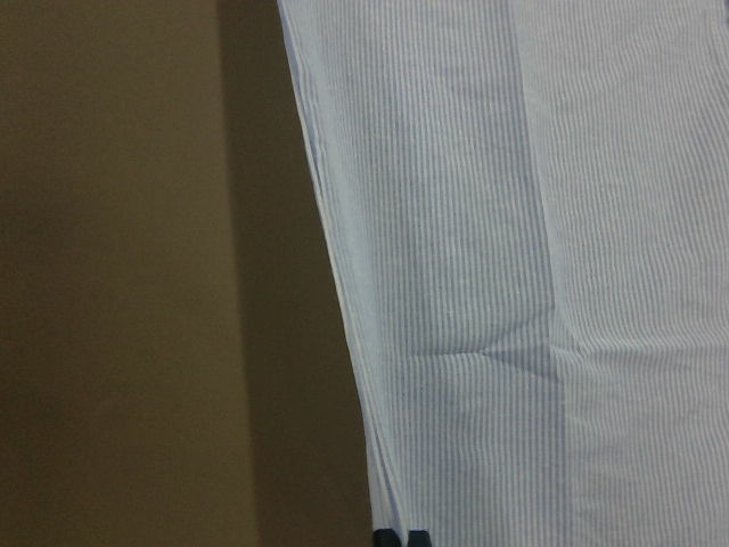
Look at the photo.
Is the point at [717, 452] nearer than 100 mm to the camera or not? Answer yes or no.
No.
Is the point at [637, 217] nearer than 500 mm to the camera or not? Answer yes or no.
Yes.
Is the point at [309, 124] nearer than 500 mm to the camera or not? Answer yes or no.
Yes.
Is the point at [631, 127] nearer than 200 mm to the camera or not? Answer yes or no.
No.
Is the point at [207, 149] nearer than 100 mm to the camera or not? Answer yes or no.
No.
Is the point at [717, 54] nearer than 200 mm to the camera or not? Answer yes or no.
No.
